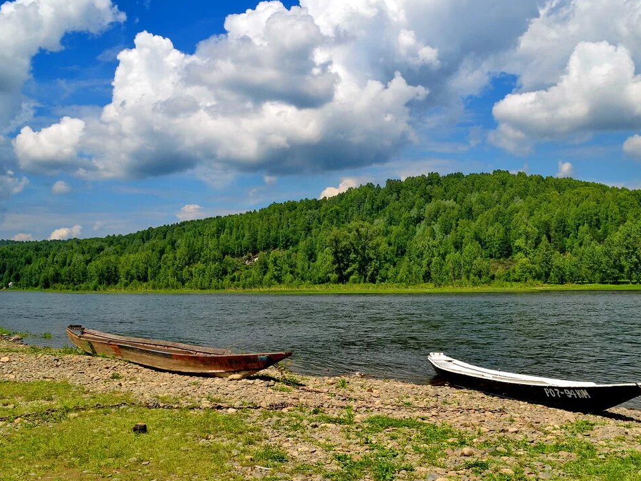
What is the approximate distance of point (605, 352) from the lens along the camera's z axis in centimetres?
3864

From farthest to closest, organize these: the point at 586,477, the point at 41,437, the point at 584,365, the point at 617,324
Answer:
the point at 617,324, the point at 584,365, the point at 41,437, the point at 586,477

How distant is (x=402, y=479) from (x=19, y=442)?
36.1ft

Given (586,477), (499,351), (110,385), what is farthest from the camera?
(499,351)

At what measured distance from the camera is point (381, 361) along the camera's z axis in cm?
3776

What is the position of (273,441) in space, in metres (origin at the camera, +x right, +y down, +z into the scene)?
(-1.46, 6.34, 15.24)

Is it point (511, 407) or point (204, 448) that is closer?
point (204, 448)

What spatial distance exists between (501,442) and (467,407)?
20.6 ft

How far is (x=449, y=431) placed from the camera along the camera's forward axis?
667 inches

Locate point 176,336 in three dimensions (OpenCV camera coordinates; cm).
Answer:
(-1619, 1091, 5547)

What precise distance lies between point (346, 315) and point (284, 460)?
64833 mm

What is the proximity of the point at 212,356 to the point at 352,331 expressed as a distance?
3035cm

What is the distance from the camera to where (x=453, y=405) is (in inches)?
879

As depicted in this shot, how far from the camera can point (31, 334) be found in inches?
2223

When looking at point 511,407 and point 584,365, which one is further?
point 584,365

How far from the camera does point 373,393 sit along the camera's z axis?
2472 cm

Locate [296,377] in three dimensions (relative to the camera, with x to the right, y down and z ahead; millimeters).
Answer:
(-1448, 8589, 30348)

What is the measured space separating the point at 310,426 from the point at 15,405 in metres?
11.4

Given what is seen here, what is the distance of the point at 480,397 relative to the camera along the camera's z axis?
82.3 feet

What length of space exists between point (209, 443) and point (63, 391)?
10475mm

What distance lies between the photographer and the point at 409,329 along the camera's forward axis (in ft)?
185

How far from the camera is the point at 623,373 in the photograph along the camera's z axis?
31.2 m

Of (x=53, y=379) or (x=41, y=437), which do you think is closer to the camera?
(x=41, y=437)
